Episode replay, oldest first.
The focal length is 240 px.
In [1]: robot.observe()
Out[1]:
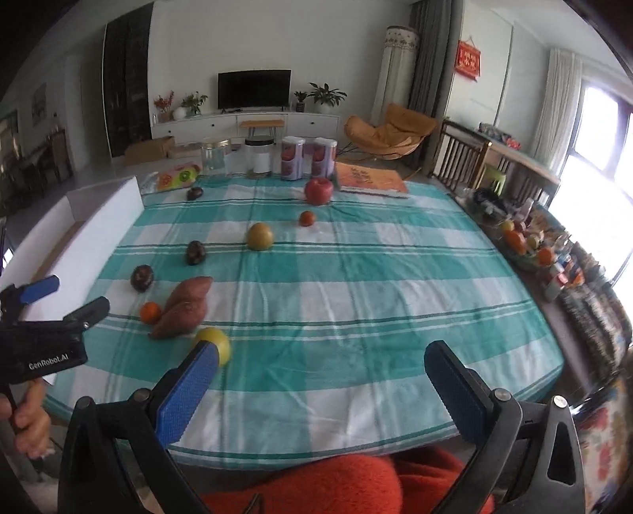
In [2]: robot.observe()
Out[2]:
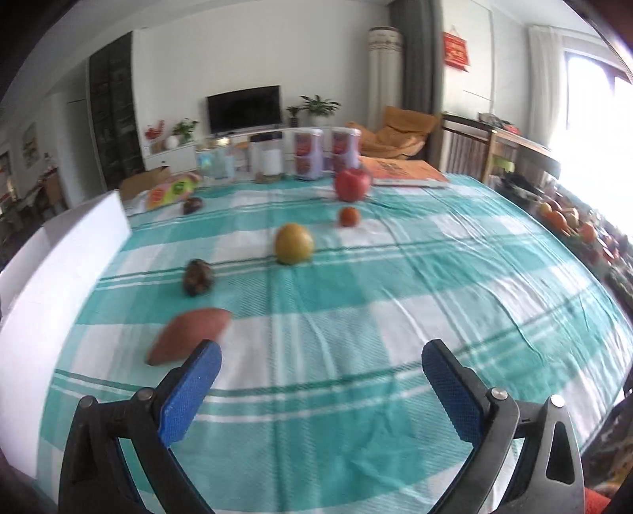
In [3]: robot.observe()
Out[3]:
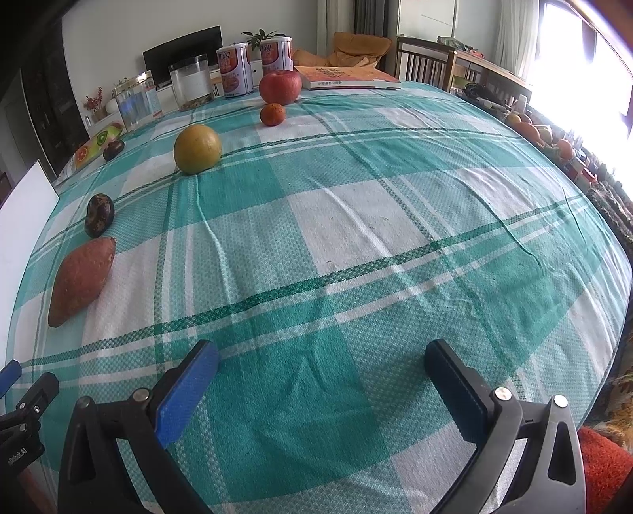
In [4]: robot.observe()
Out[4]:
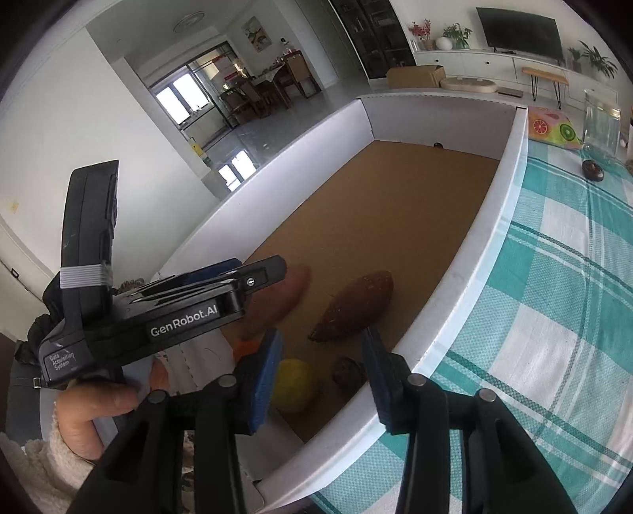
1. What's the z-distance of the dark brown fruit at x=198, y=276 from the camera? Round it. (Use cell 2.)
Maybe 24 cm.
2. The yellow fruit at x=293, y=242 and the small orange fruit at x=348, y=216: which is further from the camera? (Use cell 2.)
The farther one is the small orange fruit.
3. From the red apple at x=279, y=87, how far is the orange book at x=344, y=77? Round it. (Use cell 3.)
Just about 18 cm.
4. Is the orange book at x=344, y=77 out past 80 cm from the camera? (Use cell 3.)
no
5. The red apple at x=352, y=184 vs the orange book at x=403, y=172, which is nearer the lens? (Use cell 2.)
Closer: the red apple
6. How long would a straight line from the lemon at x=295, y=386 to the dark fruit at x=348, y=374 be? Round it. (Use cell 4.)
About 4 cm.
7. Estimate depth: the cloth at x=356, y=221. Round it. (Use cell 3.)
The cloth at x=356, y=221 sits about 16 cm away.
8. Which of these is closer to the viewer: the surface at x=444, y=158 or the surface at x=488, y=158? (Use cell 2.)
It looks like the surface at x=488, y=158 is nearer.
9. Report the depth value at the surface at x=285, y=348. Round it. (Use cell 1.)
I'd say 30 cm.
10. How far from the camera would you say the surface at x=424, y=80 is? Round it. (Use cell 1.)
I'd estimate 181 cm.
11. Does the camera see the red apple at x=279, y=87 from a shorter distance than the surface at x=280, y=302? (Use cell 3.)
no
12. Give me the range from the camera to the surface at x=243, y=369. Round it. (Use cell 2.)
Roughly 18 cm from the viewpoint.
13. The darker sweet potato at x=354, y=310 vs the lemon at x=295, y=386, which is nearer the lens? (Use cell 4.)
Closer: the lemon
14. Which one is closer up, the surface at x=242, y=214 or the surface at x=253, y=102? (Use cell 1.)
The surface at x=242, y=214, I think.
